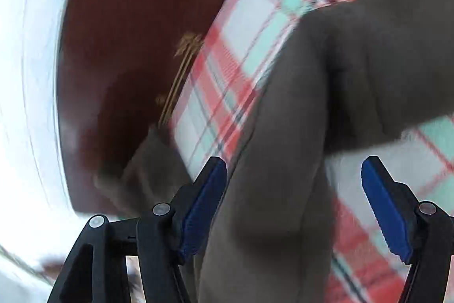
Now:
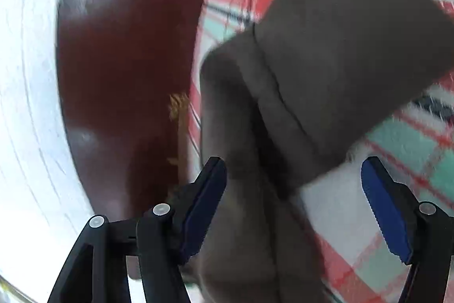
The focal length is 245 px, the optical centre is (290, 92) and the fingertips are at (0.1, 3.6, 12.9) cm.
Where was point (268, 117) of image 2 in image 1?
[350, 88]
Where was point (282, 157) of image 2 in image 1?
[351, 123]
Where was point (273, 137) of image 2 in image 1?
[349, 105]
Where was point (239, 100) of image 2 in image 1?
[323, 66]
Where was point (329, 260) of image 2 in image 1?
[343, 224]
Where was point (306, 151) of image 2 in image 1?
[374, 124]
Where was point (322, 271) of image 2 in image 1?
[333, 233]
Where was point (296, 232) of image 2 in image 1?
[324, 192]
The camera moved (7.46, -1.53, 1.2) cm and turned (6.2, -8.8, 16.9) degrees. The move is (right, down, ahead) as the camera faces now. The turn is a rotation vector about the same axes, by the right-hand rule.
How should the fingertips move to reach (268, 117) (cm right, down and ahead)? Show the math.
Match in image 1: (350, 88)
Lens distortion: small
Corrected for the turn = (350, 88) rotated by (-6.2, 8.8, -16.9) degrees = (391, 91)
Parallax in x = 391 - 268 = 123 px
Pixels from centre = 391 - 290 = 101 px
Depth = (focal length * move right - pixels from centre * move ahead) / parallax = (245 * 7.46 - 101 * 1.2) / 123 = (1827.7 - 121.2) / 123 = 1706.5 / 123 = 13.9 cm
Right of the camera = (x - centre x) * depth / focal length = (268 - 290) * 13.9 / 245 = -1.2 cm
Down from the camera = (y - centre y) * depth / focal length = (117 - 92) * 13.9 / 245 = 1.4 cm
Offset = (right, down, depth) - fingertips = (-1.2, 1.4, 13.9) - (0.1, 3.6, 12.9) = (-1.3, -2.2, 1.0) cm
Is that point where the fingertips would close? no
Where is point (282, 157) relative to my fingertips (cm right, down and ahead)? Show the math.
Match in image 1: (351, 123)
Lens distortion: small
Corrected for the turn = (351, 123) rotated by (-6.2, 8.8, -16.9) degrees = (405, 126)
Parallax in x = 405 - 282 = 123 px
Pixels from centre = 405 - 290 = 115 px
Depth = (focal length * move right - pixels from centre * move ahead) / parallax = (245 * 7.46 - 115 * 1.2) / 123 = (1827.7 - 138) / 123 = 1689.7 / 123 = 13.7 cm
Right of the camera = (x - centre x) * depth / focal length = (282 - 290) * 13.7 / 245 = -0.4 cm
Down from the camera = (y - centre y) * depth / focal length = (157 - 92) * 13.7 / 245 = 3.6 cm
Offset = (right, down, depth) - fingertips = (-0.4, 3.6, 13.7) - (0.1, 3.6, 12.9) = (-0.5, 0.0, 0.8) cm
Is that point where the fingertips would close? maybe
